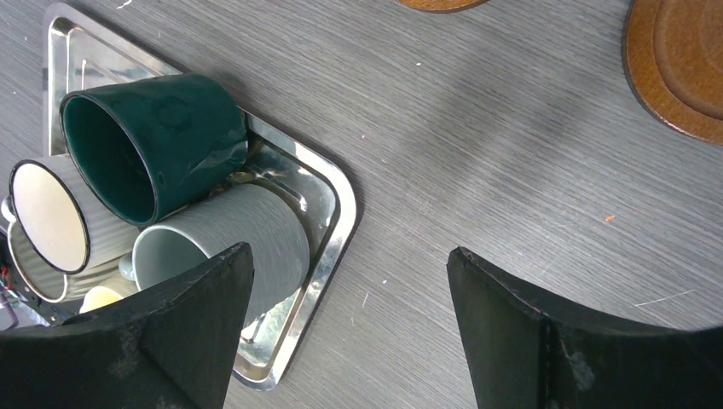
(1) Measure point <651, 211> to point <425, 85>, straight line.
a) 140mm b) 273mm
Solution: a)
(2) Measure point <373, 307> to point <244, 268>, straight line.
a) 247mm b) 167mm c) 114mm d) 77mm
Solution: b)
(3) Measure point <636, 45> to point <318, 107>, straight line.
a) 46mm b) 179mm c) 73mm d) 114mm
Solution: b)
